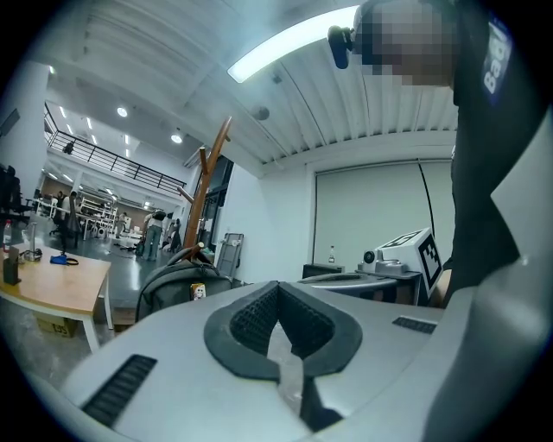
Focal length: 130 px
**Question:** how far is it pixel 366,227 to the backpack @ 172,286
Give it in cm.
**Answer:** It comes to 207 cm.

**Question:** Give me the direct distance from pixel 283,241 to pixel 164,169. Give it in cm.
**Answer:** About 571 cm.

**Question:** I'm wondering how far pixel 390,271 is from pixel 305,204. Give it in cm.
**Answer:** That's roughly 201 cm.

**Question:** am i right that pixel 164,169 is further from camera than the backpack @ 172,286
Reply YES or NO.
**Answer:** YES

